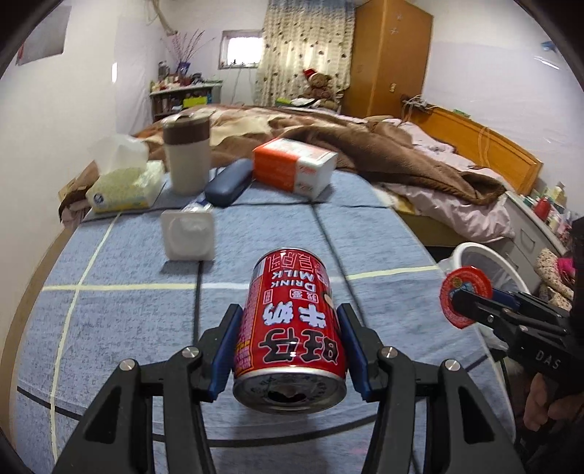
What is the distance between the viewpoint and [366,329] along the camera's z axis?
0.090 meters

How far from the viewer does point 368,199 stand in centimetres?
40.2

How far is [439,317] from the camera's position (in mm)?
216

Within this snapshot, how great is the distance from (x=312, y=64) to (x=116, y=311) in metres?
2.803

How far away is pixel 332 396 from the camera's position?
8.0 centimetres

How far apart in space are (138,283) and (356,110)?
2.415 metres

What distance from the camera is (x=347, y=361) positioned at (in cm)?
8.6

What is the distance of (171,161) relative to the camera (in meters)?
0.310

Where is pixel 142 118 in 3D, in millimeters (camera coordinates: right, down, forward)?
(-1419, -1290, 1547)

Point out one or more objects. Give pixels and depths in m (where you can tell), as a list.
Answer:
- blue table (128, 314): 0.180 m
- white yogurt tub (188, 233): 0.226 m
- blue glasses case (230, 182)
- orange-white box (296, 168): 0.350 m
- red milk drink can (290, 328): 0.083 m
- tall mug (186, 153): 0.303 m

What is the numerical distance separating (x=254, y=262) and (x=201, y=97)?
2.363 metres

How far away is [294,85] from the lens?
2046 millimetres

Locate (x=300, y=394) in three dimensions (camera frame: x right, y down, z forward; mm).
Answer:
(5, 59, 79)

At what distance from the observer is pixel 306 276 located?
4.47 inches

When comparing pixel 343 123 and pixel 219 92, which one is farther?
pixel 219 92

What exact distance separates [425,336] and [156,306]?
0.284m

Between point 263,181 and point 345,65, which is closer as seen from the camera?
point 263,181

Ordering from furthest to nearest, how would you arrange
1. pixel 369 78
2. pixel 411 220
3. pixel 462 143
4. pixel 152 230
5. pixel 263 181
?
pixel 369 78 > pixel 462 143 > pixel 411 220 > pixel 263 181 > pixel 152 230
